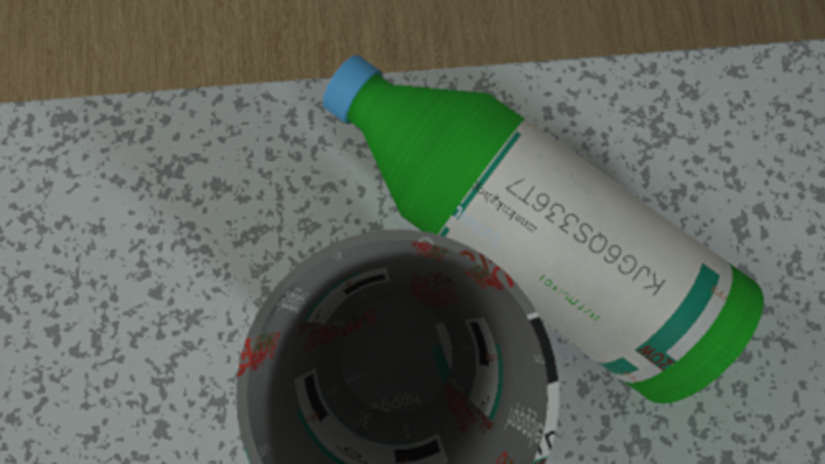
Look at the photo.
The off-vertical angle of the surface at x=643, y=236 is 71°.
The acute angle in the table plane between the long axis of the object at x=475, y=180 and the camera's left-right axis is 37°.
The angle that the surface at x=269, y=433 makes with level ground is 88°.
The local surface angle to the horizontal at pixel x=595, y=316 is 46°.
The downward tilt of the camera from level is 80°.
